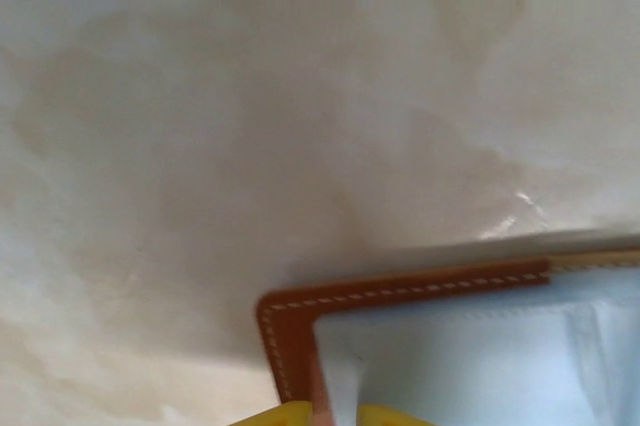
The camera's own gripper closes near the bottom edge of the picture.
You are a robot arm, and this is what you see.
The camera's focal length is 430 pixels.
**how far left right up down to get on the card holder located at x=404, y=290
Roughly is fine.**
1 centimetre to the right / 3 centimetres up

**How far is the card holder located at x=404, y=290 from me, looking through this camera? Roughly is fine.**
9 centimetres

